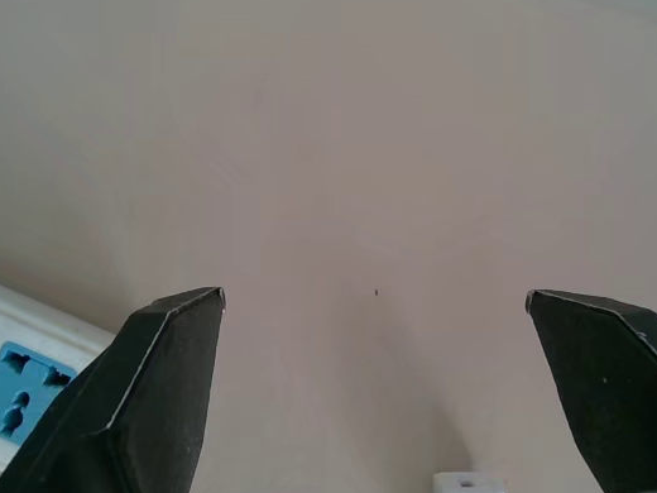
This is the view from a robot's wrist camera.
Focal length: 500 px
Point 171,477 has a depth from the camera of 7.0 centimeters.
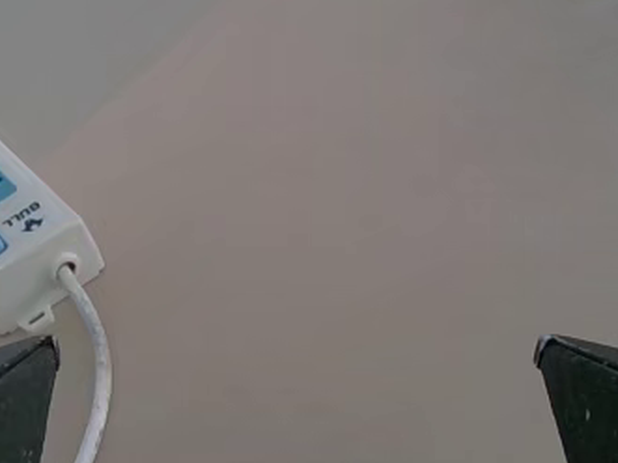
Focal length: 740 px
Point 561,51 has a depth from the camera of 41.1 centimeters.
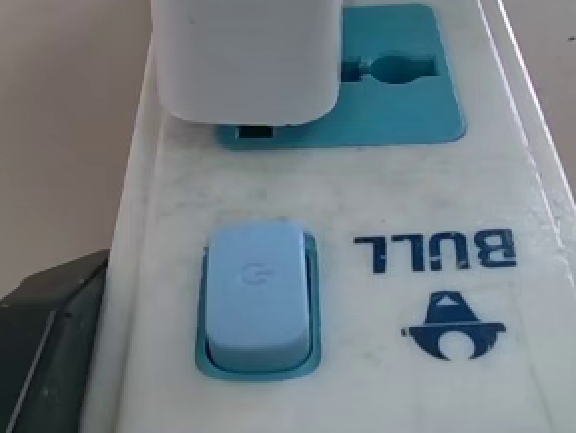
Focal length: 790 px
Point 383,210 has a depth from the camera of 9.8 centimeters.
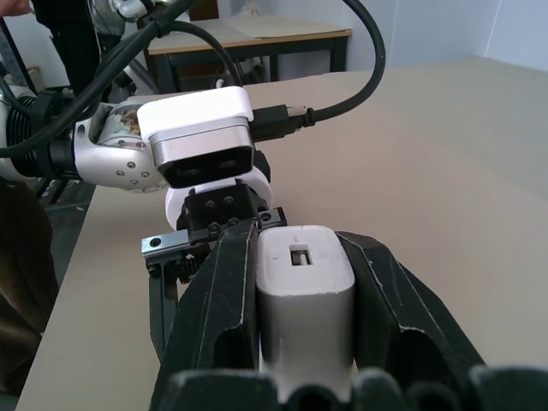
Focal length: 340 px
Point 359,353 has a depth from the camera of 7.4 centimeters.
